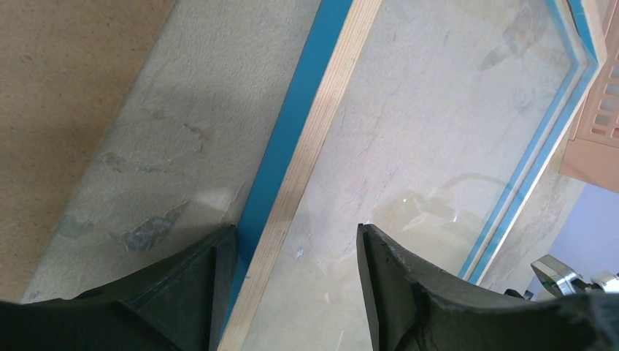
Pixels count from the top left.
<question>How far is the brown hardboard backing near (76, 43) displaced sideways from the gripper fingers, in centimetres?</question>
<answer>6 centimetres left, roughly.</answer>
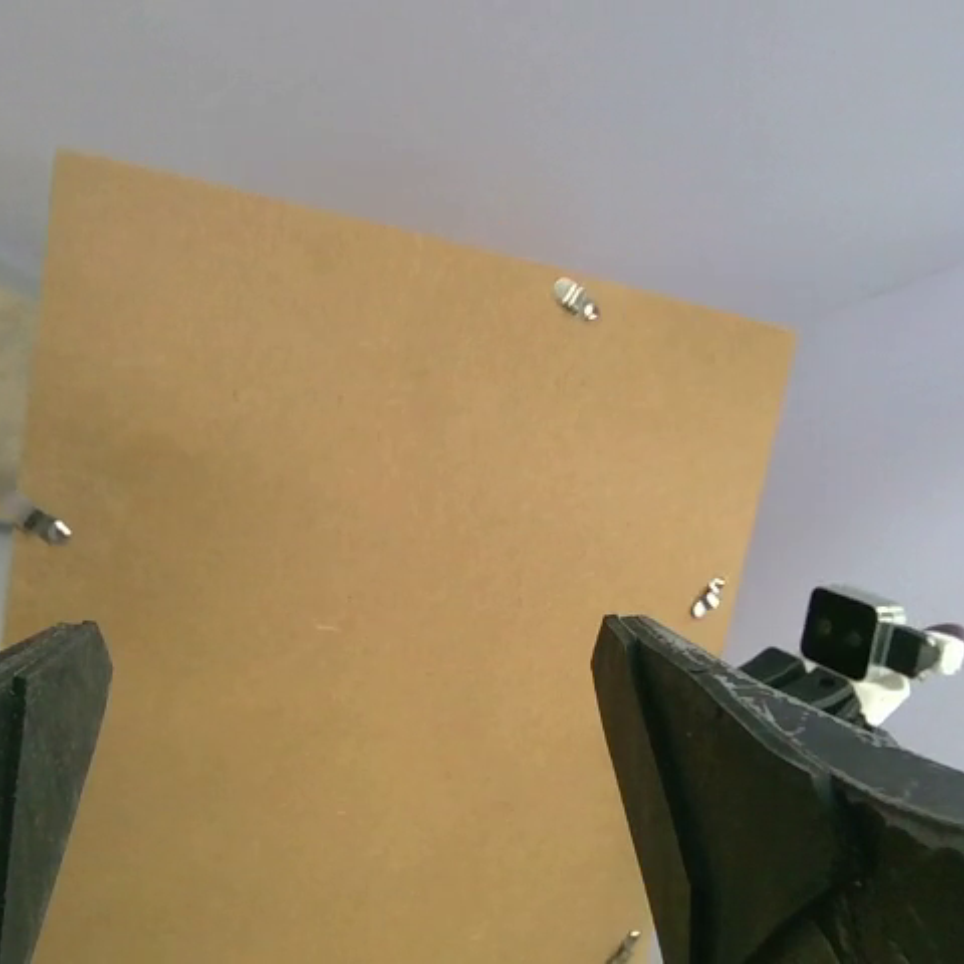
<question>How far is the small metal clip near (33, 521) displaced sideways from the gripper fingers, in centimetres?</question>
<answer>10 centimetres left, roughly.</answer>
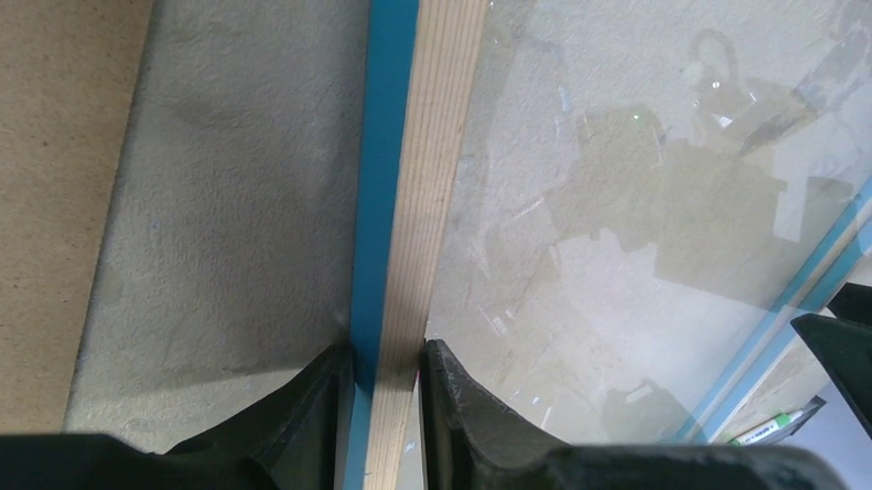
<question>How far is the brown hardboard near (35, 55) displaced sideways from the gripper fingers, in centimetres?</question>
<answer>5 centimetres left, roughly.</answer>
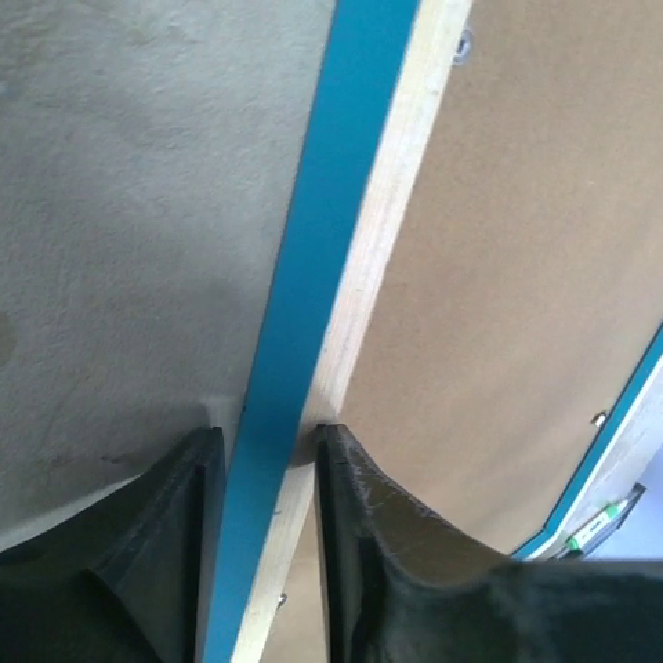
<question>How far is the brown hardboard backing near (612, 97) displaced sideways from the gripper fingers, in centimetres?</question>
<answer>11 centimetres right, roughly.</answer>
